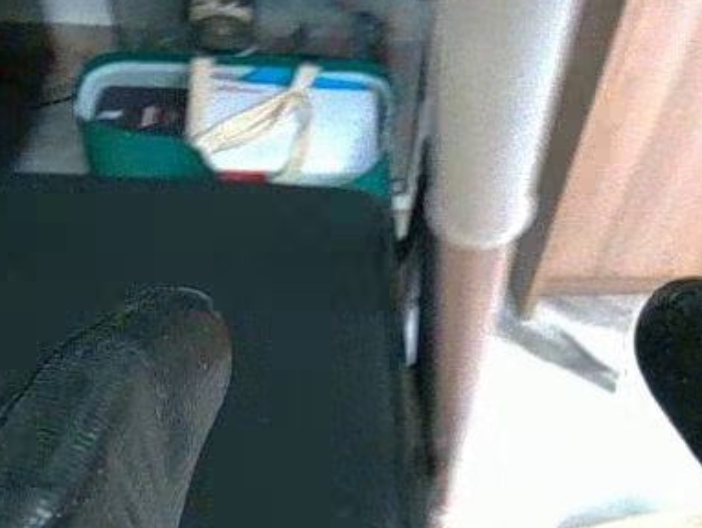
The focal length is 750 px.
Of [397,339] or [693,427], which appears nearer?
[693,427]

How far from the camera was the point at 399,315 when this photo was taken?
1.627 ft

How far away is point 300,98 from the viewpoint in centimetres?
91.6

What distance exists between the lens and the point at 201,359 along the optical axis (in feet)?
0.312

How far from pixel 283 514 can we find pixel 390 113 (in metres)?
0.635

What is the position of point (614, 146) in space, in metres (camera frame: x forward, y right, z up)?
(0.800, 0.287, 0.128)

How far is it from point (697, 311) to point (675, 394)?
12 millimetres

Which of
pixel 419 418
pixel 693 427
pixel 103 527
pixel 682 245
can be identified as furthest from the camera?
pixel 682 245

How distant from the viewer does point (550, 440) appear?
893mm

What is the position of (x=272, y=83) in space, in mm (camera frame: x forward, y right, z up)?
(932, -96, 221)

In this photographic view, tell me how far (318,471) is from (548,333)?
672mm

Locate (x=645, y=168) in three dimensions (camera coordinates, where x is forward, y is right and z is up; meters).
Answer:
(0.827, 0.333, 0.108)

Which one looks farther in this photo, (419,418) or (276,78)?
(276,78)

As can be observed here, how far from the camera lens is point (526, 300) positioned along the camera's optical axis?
99.5cm

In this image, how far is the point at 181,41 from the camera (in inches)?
42.51

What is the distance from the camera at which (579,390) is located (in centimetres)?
94.4

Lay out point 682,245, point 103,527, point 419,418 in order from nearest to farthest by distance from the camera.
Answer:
1. point 103,527
2. point 419,418
3. point 682,245

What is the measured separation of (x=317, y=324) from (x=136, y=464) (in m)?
0.406

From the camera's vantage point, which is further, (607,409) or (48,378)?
(607,409)

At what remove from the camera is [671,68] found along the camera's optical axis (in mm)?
730

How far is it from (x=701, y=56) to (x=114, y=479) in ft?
2.568

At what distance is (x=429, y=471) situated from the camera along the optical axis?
424 millimetres

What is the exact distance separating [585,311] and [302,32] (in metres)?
0.567
